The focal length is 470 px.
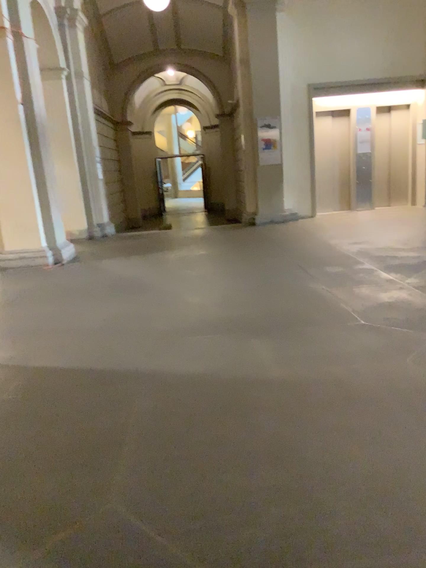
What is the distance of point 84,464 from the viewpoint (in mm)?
2055

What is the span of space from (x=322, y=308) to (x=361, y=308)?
1.04 feet

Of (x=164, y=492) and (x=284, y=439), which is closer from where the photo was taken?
(x=164, y=492)

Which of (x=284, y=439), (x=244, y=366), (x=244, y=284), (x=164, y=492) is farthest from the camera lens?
(x=244, y=284)

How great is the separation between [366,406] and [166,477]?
1.05 m

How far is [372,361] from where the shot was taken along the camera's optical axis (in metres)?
2.84

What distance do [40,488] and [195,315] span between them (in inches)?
87.3

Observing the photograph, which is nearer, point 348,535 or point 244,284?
point 348,535

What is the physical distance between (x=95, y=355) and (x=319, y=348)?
5.07 feet

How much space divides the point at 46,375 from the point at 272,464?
171cm

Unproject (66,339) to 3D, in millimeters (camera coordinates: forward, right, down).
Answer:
(3664, -1133, 481)

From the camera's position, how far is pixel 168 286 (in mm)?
4953

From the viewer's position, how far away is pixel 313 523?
5.31 ft

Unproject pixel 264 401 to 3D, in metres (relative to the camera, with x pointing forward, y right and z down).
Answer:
(2.48, 0.27, 0.65)

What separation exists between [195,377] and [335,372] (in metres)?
0.83

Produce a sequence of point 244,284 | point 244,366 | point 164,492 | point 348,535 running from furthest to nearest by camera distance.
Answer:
point 244,284
point 244,366
point 164,492
point 348,535

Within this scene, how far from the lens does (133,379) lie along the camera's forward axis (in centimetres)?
288

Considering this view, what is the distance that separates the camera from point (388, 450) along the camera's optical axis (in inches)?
77.6

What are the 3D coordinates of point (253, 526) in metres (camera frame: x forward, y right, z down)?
(1.63, 0.14, 0.86)

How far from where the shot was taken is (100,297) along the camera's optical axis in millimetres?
4750

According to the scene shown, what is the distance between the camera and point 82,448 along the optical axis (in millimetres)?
2174

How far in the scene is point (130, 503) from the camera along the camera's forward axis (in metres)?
1.79

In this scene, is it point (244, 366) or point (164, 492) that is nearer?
point (164, 492)
